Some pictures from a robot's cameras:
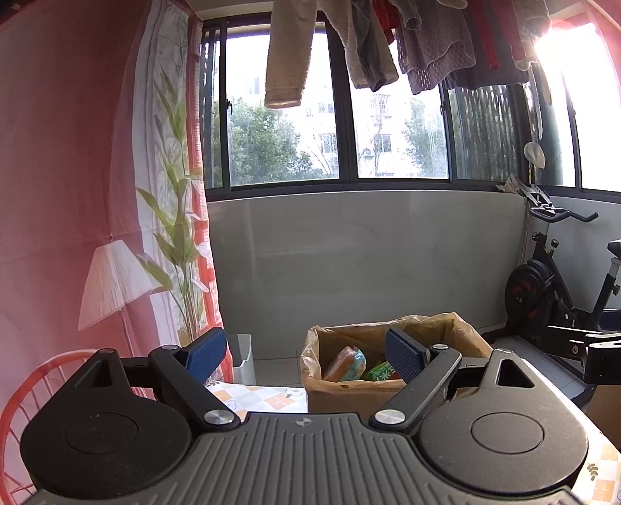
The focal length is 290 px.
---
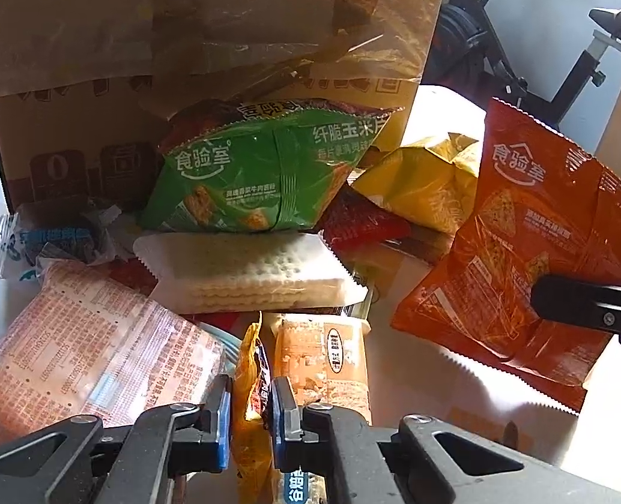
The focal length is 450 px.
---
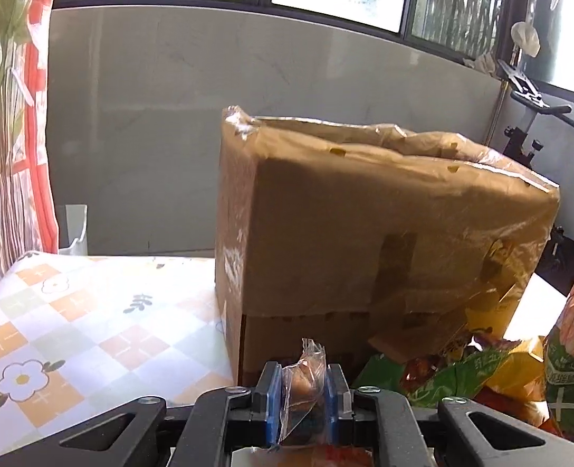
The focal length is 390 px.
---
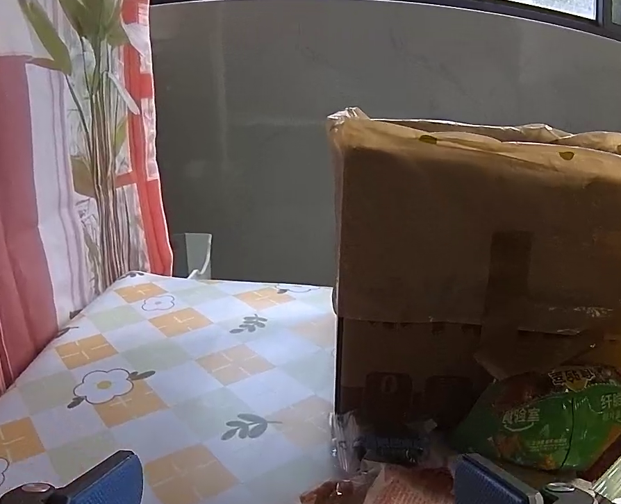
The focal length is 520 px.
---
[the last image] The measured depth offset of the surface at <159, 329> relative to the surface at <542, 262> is 0.210 m.
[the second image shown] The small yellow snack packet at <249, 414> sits 0.125 m from the camera.
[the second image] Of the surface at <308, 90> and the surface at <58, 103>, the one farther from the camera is the surface at <308, 90>.
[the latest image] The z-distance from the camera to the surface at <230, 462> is 0.349 m.
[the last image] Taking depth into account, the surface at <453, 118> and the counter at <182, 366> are 1.344 m apart.
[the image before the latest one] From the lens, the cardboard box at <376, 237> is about 0.280 m away.
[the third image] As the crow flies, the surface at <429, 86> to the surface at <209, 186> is 1.129 m.
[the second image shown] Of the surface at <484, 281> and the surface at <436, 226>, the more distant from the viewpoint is the surface at <436, 226>.
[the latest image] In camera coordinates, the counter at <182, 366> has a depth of 0.467 m.
